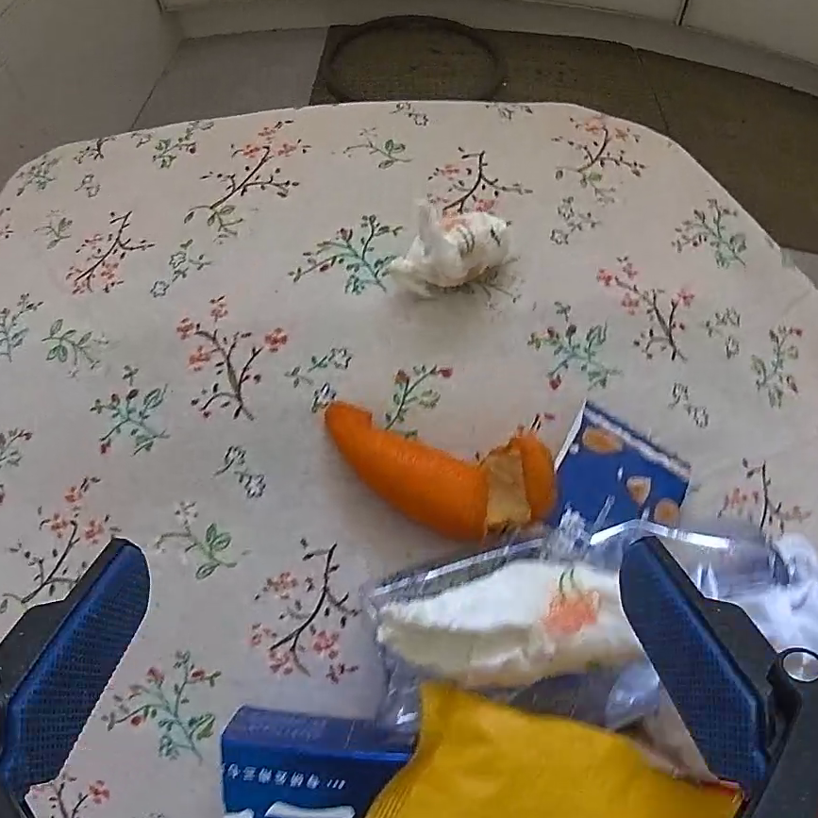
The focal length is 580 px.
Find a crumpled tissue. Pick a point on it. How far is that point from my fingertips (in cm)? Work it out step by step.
Where the fingertips would meet: pixel (386, 537), depth ≈ 13.1 cm
Crumpled tissue: pixel (451, 247), depth ≈ 23.6 cm
Forward = object depth − fingertip depth = 23.6 − 13.1 = 10.5 cm
Right of the fingertips ≈ 2.7 cm
Down from the fingertips ≈ -9.2 cm
Distance = √(forward² + right² + down²) = √(10.5² + 2.7² + (-9.2)²) = 14.2 cm
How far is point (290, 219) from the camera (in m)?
0.279
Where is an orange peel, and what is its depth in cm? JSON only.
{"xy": [436, 473], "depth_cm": 21.4}
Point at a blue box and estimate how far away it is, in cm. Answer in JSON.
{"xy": [292, 797], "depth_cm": 15.1}
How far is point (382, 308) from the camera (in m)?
0.257
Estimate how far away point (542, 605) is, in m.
0.158
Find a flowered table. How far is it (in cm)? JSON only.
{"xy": [125, 296], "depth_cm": 27.0}
